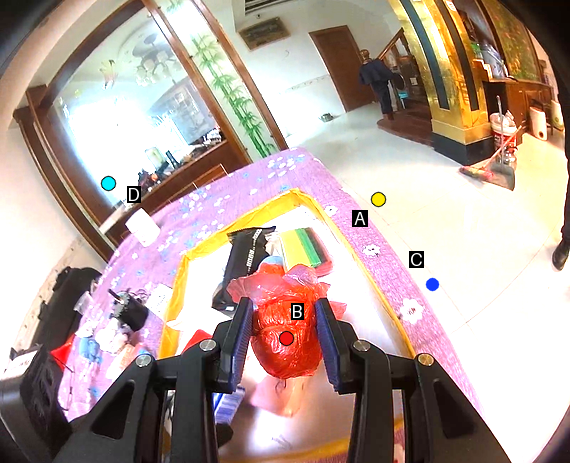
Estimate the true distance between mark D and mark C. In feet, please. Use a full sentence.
As the crow flies, mark D to mark C is 7.6 feet.
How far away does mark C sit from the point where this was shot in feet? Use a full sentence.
The distance between the lens and mark C is 2.8 feet.
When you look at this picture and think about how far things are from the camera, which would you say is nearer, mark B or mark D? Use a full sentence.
In this photo, of mark B and mark D, the one closer to the camera is mark B.
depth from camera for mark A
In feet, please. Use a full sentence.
Mark A appears at a camera distance of 5.0 feet.
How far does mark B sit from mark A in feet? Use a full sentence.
The actual distance between mark A and mark B is close to 5.4 feet.
